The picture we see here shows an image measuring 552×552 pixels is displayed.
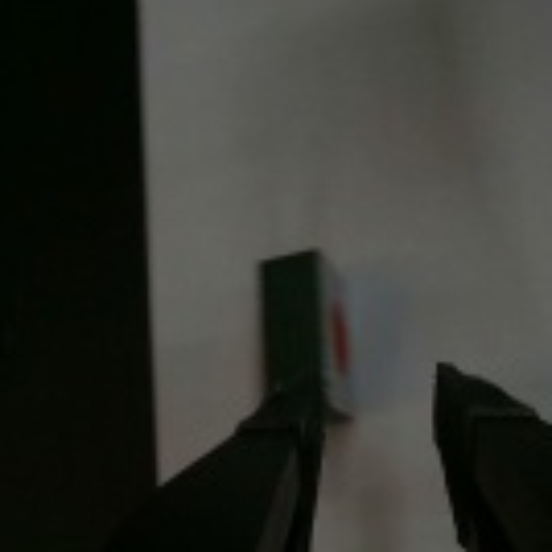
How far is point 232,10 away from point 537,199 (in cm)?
13.4

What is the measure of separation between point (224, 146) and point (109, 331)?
0.071m

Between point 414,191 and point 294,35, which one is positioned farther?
point 294,35

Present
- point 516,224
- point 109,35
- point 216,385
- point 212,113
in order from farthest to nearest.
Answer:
point 109,35 → point 212,113 → point 216,385 → point 516,224

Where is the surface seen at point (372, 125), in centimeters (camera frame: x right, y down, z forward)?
(3.6, -4.1, 23.8)

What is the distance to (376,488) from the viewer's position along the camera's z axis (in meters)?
0.212

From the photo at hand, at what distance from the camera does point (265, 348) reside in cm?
19.8

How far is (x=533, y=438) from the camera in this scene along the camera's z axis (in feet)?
0.328

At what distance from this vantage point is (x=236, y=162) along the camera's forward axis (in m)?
0.254

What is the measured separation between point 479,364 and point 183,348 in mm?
109

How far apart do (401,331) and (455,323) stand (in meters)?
0.018

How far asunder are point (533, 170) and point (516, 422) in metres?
0.127

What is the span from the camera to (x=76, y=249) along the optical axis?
271 mm

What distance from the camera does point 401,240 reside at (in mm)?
226

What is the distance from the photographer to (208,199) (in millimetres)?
255

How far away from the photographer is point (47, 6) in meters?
0.302

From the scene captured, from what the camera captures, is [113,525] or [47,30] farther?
[47,30]

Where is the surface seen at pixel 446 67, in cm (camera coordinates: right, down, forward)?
(6.2, -5.6, 23.2)

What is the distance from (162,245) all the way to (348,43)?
0.092m

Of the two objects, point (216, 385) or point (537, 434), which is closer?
point (537, 434)

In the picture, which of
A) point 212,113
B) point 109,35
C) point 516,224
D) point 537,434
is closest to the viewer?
point 537,434

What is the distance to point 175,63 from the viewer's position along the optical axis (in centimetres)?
27.3

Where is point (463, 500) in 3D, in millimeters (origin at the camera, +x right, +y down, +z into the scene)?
(37, 33, 123)
